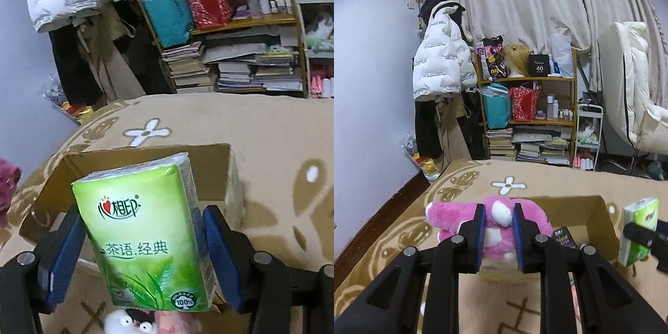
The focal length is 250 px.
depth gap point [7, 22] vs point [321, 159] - 63.0 cm
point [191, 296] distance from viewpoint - 10.0 cm
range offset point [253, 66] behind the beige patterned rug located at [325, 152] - 74.1 cm
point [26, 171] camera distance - 125.9 cm
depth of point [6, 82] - 105.1 cm
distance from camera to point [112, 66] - 117.7 cm
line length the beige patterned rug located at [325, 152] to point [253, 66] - 88.8 cm
